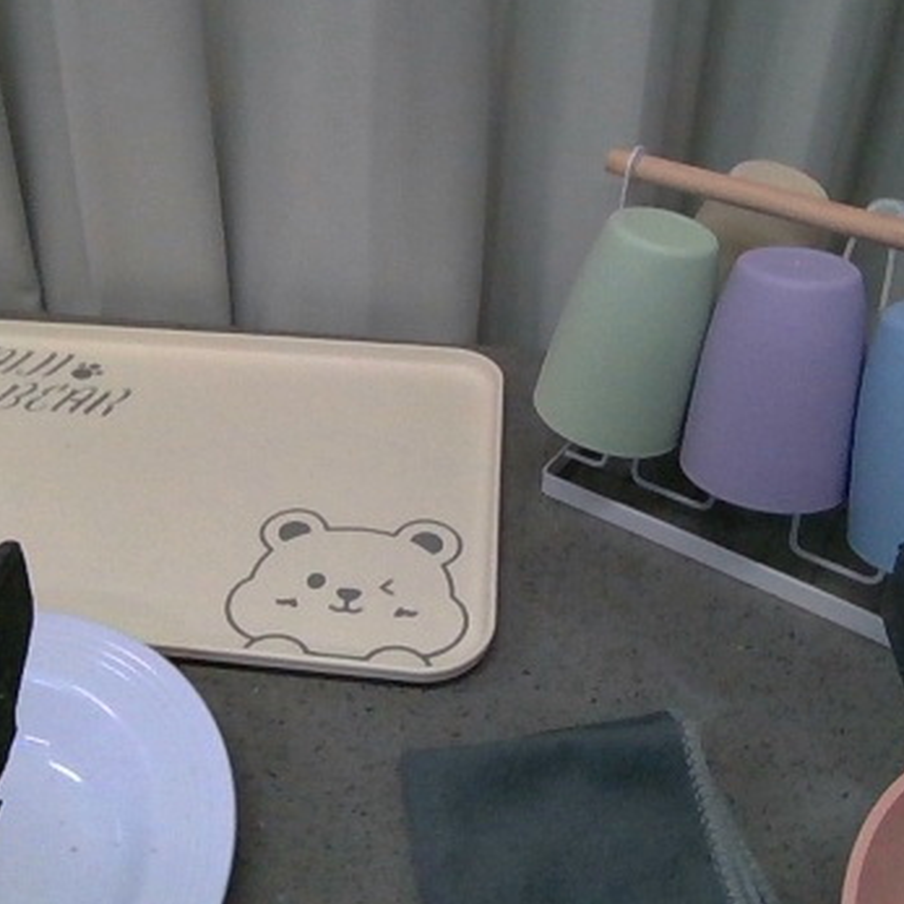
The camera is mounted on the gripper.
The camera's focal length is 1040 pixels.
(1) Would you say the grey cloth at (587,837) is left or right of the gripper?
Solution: Right.
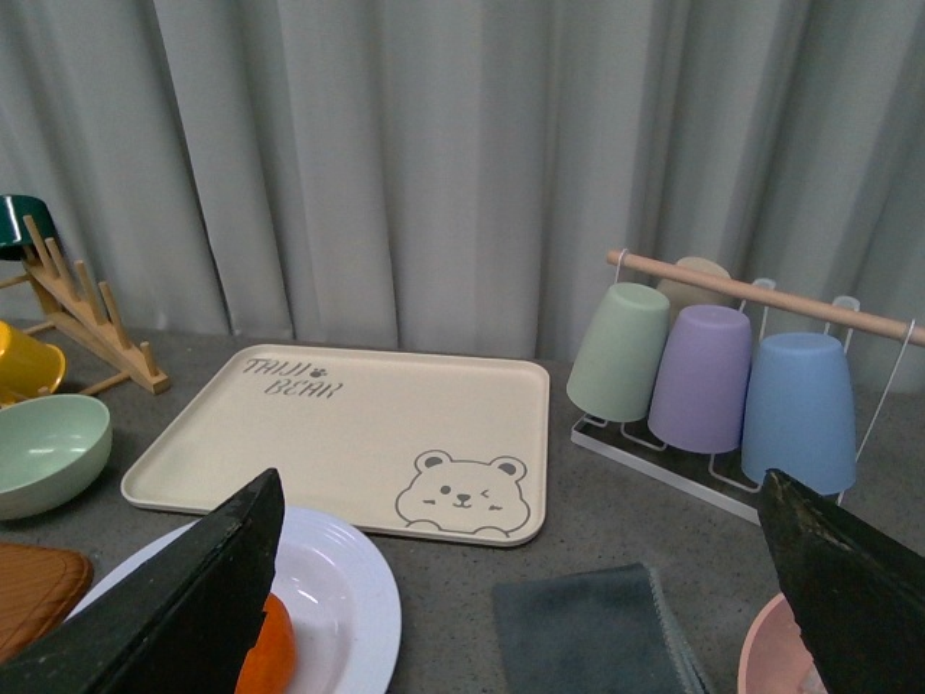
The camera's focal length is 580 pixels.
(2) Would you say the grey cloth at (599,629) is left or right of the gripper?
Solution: Right.
